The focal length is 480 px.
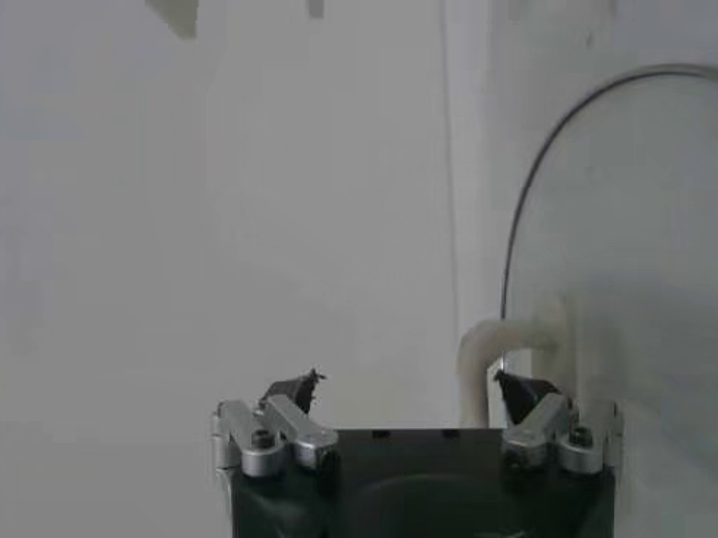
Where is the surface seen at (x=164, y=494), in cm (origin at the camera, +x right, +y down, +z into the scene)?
(-18.4, 21.4, 46.1)

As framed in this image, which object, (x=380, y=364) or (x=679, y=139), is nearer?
(x=679, y=139)

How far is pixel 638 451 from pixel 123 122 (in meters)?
0.48

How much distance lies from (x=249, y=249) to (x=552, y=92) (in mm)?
310

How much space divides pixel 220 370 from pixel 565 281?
1.113ft

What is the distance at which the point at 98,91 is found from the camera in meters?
0.46

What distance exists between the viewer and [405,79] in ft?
1.61

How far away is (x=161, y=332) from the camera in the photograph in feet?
1.53

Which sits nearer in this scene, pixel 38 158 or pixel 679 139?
pixel 679 139

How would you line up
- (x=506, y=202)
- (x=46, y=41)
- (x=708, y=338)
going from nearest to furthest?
(x=708, y=338) < (x=506, y=202) < (x=46, y=41)

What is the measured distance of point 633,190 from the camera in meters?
0.20

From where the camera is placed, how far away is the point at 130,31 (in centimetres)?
46.1

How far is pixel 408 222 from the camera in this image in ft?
1.61

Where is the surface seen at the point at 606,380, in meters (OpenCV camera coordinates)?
(0.121, 0.054, 0.228)

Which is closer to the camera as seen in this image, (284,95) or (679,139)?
(679,139)

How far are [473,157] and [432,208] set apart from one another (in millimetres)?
90

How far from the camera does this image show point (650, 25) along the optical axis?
0.589 feet

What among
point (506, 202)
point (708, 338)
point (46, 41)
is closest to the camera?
point (708, 338)

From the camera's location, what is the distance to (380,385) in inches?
19.48

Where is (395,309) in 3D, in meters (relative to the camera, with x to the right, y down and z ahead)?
(0.038, 0.041, 0.492)

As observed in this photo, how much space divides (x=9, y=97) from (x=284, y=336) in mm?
333

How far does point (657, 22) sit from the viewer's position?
0.573 feet

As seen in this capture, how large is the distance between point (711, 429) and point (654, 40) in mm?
145
